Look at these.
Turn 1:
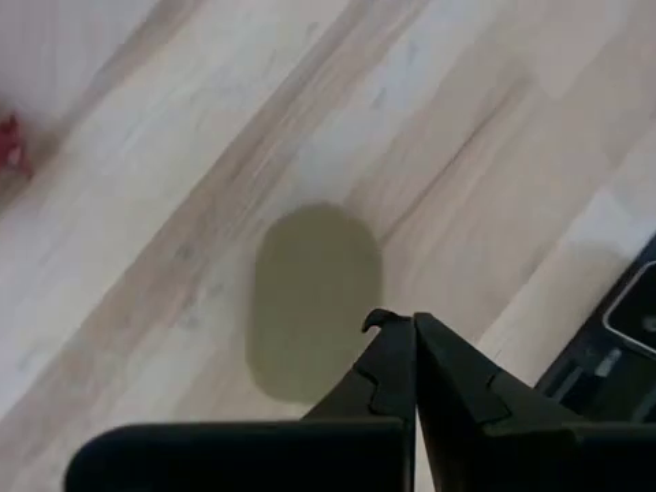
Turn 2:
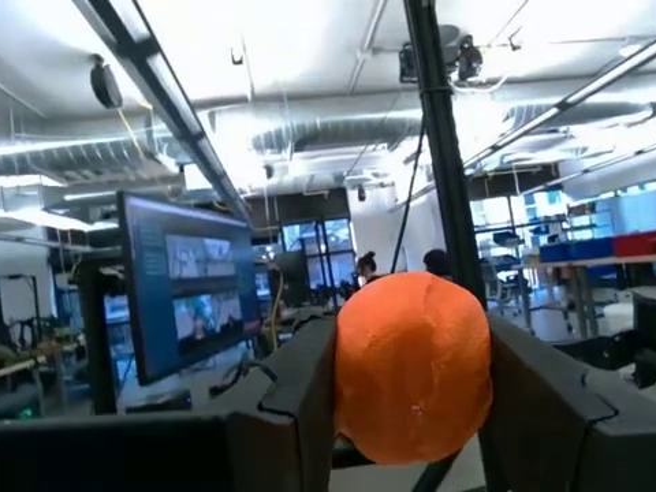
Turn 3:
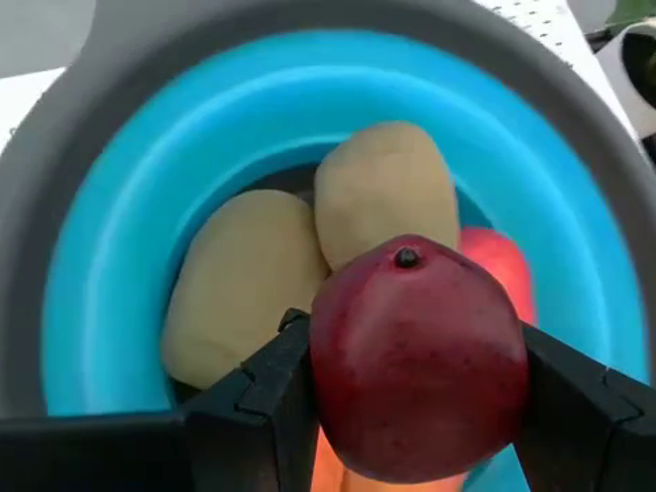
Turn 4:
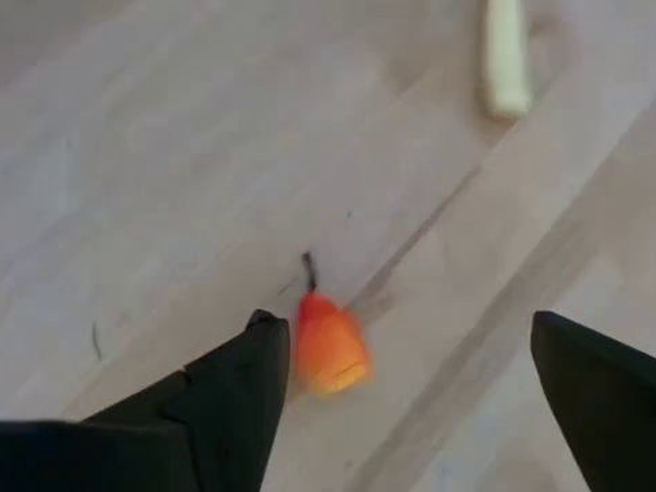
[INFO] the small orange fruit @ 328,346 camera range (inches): 5.9
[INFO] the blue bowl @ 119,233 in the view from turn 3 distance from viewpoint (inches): 4.9
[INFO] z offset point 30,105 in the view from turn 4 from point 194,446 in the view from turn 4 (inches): 3.9
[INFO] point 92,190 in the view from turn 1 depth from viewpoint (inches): 6.5
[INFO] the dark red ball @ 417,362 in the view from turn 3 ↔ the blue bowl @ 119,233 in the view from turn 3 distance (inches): 3.6
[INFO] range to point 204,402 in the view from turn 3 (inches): 2.6
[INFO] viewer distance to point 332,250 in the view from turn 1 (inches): 7.3
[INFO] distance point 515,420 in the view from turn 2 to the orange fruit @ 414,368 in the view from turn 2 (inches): 0.9
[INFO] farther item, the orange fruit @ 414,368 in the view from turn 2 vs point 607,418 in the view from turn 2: orange fruit @ 414,368 in the view from turn 2
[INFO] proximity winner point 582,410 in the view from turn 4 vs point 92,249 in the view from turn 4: point 582,410 in the view from turn 4
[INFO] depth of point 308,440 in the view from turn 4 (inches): 6.5
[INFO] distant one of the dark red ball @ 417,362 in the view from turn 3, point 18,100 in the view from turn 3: point 18,100 in the view from turn 3
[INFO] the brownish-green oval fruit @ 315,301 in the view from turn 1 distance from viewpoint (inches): 7.4
